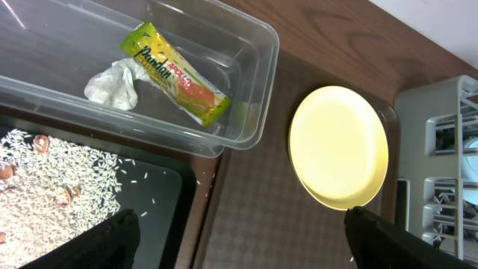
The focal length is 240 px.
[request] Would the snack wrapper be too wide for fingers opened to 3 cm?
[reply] yes
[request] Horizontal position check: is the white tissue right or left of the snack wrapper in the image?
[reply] left
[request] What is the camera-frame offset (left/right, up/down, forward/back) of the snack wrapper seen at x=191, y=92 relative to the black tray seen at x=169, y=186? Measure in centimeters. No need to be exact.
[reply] 2 cm to the right, then 11 cm up, then 1 cm forward
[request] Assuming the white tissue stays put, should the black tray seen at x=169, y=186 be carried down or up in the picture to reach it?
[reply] up
